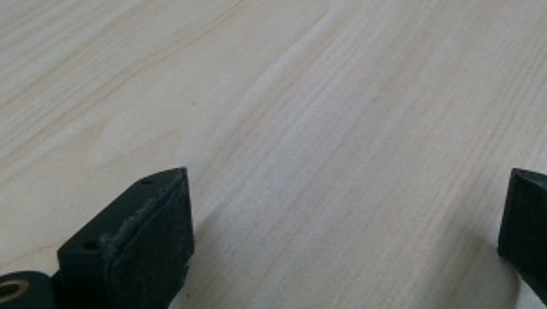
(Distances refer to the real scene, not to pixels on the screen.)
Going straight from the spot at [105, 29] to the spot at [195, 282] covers 3.9 inches.
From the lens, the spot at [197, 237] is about 4.3 inches away.
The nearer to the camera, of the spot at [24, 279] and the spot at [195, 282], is the spot at [24, 279].
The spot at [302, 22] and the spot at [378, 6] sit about 1.2 inches from each other.
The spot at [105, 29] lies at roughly 5.9 inches from the camera.
